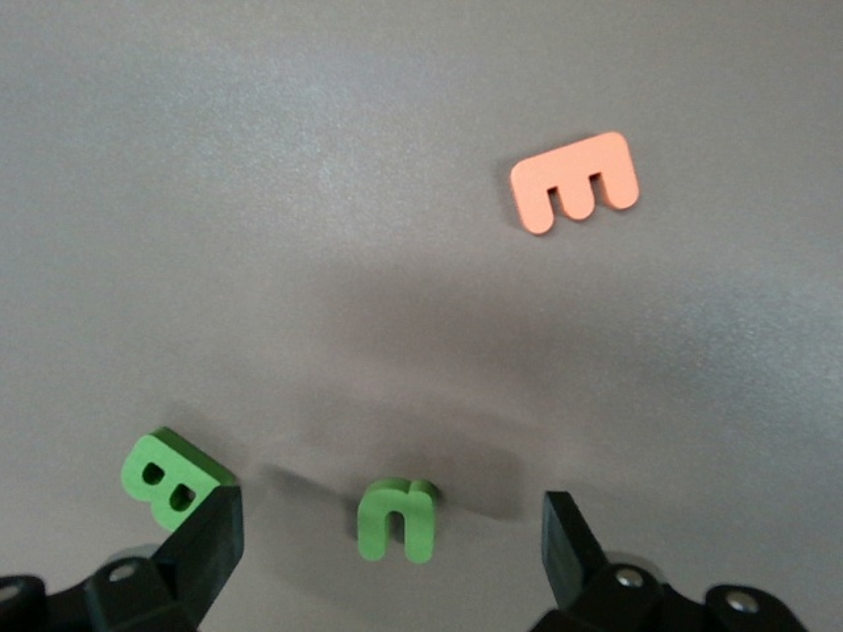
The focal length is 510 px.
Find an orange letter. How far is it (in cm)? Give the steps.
Position in the image: (563, 170)
Opposite edges: (515, 201), (632, 165)
Span in the image = √((632 − 515)² + (201 − 165)²) = 122 px
Actual span ≈ 3.2 cm
Distance from the camera = focal length × actual span / span in the image = 510 × 3.2 / 122 = 13.4 cm
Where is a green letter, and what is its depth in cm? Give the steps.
Position in the image: (387, 497)
Opposite edges: (357, 518), (434, 522)
Span in the image = √((434 − 357)² + (522 − 518)²) = 77 px
Actual span ≈ 2.4 cm
Distance from the camera = focal length × actual span / span in the image = 510 × 2.4 / 77 = 15.9 cm
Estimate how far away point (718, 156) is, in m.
0.14
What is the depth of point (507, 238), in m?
0.15
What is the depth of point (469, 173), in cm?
14.7
